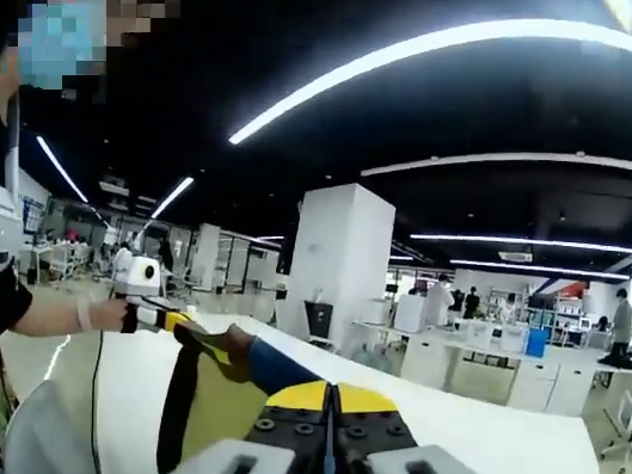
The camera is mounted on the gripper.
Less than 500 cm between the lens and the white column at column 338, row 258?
yes
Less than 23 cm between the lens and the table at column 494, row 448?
no
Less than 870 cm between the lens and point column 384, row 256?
yes
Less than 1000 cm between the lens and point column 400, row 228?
yes
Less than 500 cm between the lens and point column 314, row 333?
yes
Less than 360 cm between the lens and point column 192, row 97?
yes
